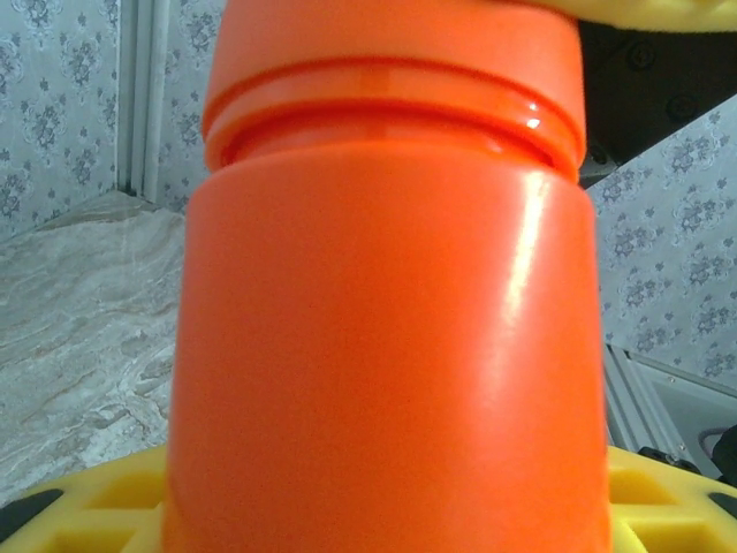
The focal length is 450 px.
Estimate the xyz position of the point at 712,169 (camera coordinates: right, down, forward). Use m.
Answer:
(0.427, -0.135, 0.564)

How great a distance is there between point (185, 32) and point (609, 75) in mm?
627

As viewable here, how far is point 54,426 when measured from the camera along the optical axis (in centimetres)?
33.1

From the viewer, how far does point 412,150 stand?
0.05 metres

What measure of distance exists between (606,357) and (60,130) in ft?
2.59

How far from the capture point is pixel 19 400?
0.34 meters

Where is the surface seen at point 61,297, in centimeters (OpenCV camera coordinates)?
(-30.5, 2.0, 43.6)

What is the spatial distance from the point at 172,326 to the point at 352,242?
454mm

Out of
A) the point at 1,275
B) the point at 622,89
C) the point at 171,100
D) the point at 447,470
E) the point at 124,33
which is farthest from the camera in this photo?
the point at 171,100

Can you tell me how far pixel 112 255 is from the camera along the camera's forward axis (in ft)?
1.68

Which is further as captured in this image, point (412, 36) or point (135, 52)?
point (135, 52)

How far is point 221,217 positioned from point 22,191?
23.36 inches

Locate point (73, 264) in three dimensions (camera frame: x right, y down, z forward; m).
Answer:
(-0.322, -0.014, 0.479)

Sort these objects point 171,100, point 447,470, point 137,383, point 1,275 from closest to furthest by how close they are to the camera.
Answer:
point 447,470, point 137,383, point 1,275, point 171,100

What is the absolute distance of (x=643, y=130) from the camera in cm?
11.1

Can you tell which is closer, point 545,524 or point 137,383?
point 545,524

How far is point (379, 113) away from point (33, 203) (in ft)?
2.05

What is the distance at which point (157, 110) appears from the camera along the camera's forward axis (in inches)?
24.95

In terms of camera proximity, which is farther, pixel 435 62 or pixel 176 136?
pixel 176 136

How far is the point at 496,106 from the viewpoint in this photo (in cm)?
5.1

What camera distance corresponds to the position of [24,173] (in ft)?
1.63

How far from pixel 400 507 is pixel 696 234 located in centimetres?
71.1

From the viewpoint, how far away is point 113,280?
478 mm
